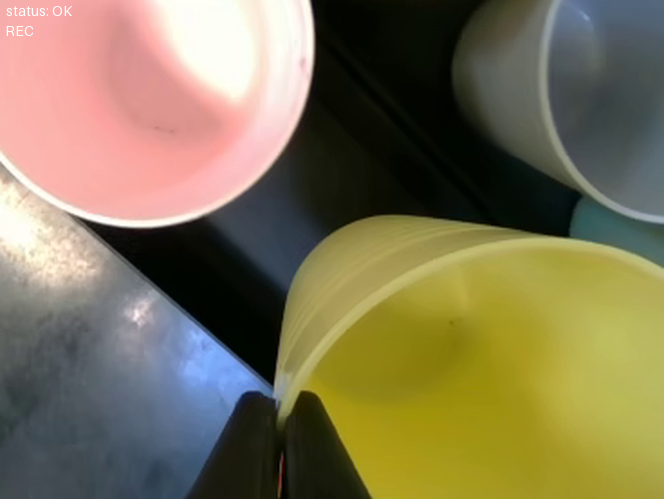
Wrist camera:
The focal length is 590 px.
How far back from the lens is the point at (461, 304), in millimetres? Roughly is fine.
174 mm.

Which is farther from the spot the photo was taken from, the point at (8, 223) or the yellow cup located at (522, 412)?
The point at (8, 223).

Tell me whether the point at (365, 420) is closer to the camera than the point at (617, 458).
No.

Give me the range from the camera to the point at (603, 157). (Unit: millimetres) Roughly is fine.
209 mm.

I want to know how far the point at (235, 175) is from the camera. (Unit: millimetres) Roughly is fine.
138 mm.

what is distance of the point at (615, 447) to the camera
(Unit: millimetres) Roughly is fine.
134 mm.

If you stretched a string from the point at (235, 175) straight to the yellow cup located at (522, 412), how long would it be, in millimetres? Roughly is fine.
93 mm.

